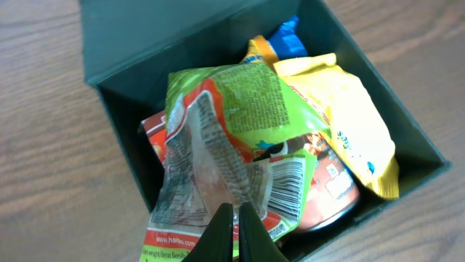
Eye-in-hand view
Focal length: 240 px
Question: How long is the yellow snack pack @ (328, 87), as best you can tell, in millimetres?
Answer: around 116 millimetres

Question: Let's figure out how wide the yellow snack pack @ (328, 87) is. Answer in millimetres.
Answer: around 44 millimetres

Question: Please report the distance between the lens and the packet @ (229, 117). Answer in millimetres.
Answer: around 147 millimetres

